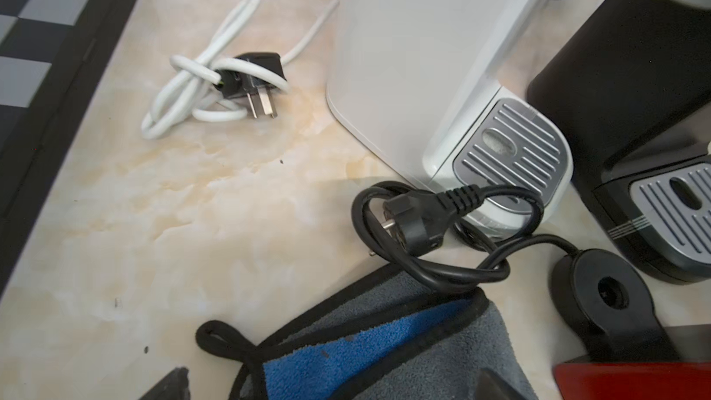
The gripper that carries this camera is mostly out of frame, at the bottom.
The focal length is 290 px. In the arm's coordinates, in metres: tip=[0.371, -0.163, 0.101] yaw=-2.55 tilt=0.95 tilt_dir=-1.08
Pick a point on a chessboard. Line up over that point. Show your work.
Chessboard: pixel (20, 29)
Spot straight below the gripper: (315, 384)
Gap right in the image ~ -0.213 m
Gap up in the image ~ 0.205 m
Image right, in the arm's axes = (cos(yaw), sin(yaw)) = (cos(-2.55), sin(-2.55)) = (-0.830, -0.558)
Image up, in the arm's axes = (-sin(yaw), cos(yaw)) = (0.558, -0.830)
Move = gap right * image right + gap up * image up = -0.213 * (-0.830, -0.558) + 0.205 * (0.558, -0.830) = (0.291, -0.051) m
New position = tip + move = (0.371, -0.163) + (0.291, -0.051) = (0.662, -0.214) m
Length of the move = sqrt(0.291**2 + (-0.051)**2) = 0.295 m
Lined up to begin with (within 0.02 m)? 0.295 >= 0.02, so no
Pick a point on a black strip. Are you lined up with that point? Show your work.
Black strip: pixel (454, 324)
Spot straight below the gripper: (315, 384)
Gap right in the image ~ 0.076 m
Gap up in the image ~ 0.027 m
Image right, in the arm's axes = (cos(yaw), sin(yaw)) = (cos(-2.55), sin(-2.55)) = (-0.830, -0.558)
Image up, in the arm's axes = (-sin(yaw), cos(yaw)) = (0.558, -0.830)
Move = gap right * image right + gap up * image up = 0.076 * (-0.830, -0.558) + 0.027 * (0.558, -0.830) = (-0.048, -0.065) m
New position = tip + move = (0.371, -0.163) + (-0.048, -0.065) = (0.323, -0.228) m
Length of the move = sqrt((-0.048)**2 + (-0.065)**2) = 0.081 m
Lined up (within 0.02 m)? 0.081 >= 0.02, so no
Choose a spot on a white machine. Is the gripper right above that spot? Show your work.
White machine: pixel (430, 28)
Spot straight below the gripper: (315, 384)
Gap right in the image ~ 0.048 m
Gap up in the image ~ 0.151 m
Image right, in the arm's axes = (cos(yaw), sin(yaw)) = (cos(-2.55), sin(-2.55)) = (-0.830, -0.558)
Image up, in the arm's axes = (-sin(yaw), cos(yaw)) = (0.558, -0.830)
Move = gap right * image right + gap up * image up = 0.048 * (-0.830, -0.558) + 0.151 * (0.558, -0.830) = (0.044, -0.152) m
New position = tip + move = (0.371, -0.163) + (0.044, -0.152) = (0.415, -0.315) m
Length of the move = sqrt(0.044**2 + (-0.152)**2) = 0.158 m
Lined up (within 0.02 m)? 0.158 >= 0.02, so no
